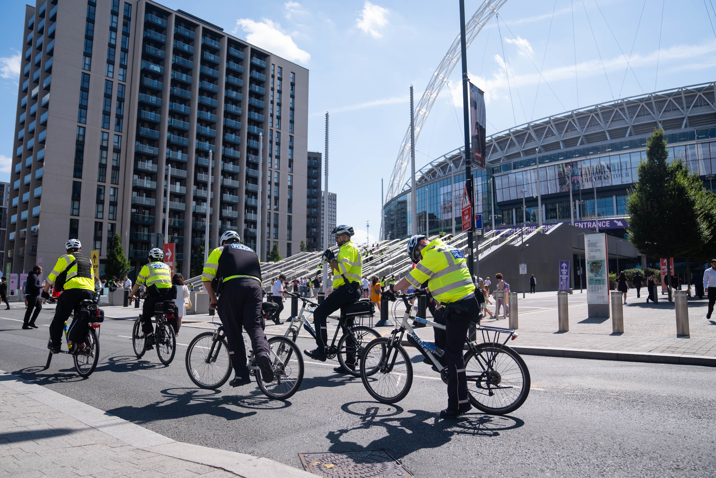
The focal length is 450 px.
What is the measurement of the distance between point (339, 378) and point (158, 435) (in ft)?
9.15

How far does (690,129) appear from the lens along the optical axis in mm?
67375

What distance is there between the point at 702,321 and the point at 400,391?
38.7ft

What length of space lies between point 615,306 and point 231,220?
62728 millimetres

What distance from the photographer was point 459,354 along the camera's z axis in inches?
165

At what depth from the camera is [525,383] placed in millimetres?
4121

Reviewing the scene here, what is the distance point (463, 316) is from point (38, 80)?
71.4 m

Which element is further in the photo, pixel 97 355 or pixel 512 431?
pixel 97 355

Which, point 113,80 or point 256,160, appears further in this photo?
point 256,160

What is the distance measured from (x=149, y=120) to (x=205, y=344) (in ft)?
205

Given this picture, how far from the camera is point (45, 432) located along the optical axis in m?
3.46

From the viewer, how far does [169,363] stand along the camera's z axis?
6879mm

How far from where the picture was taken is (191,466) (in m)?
2.82

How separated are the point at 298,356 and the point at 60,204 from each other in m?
59.0

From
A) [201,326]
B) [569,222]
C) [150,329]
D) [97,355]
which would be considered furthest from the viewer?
[569,222]

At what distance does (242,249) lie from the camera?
4953 millimetres

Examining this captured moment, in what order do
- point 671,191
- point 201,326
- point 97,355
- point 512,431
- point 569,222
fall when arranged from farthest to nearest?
point 569,222 → point 671,191 → point 201,326 → point 97,355 → point 512,431

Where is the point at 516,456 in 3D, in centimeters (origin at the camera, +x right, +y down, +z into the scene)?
(113, 155, 319)

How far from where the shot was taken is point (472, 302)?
4234 mm

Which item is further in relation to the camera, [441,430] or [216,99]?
[216,99]

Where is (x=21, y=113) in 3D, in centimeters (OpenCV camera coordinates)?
(-4577, -1705, 6122)

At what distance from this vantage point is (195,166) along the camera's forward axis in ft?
208

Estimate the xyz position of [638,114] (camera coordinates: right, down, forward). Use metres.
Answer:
(47.22, -20.84, 75.56)
